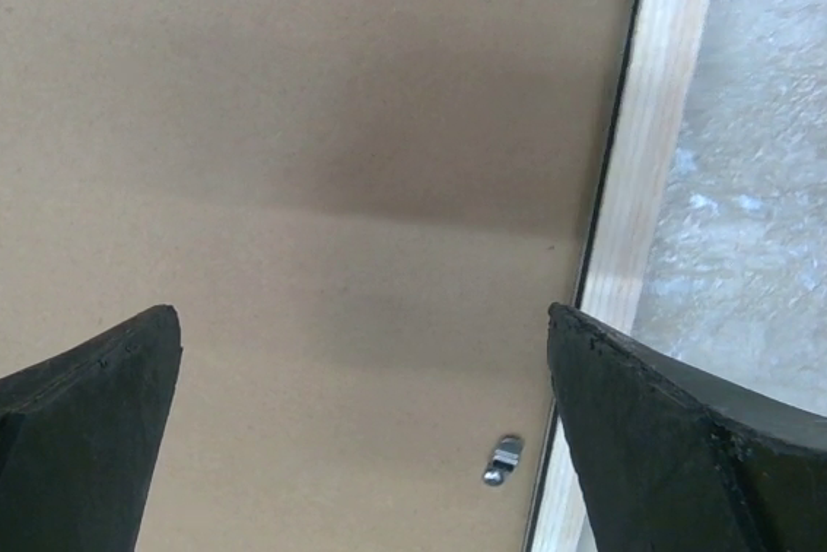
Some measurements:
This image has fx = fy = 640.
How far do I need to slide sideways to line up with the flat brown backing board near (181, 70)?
5.2 centimetres to the left
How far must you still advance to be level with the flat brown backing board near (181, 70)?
approx. 6.8 centimetres
